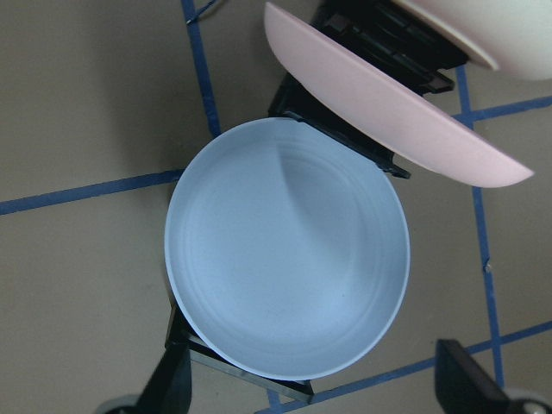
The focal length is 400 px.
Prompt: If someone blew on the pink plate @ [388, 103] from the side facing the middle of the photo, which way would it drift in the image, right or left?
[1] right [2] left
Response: [1] right

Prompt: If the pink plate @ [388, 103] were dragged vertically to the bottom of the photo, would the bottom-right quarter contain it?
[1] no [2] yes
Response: [2] yes

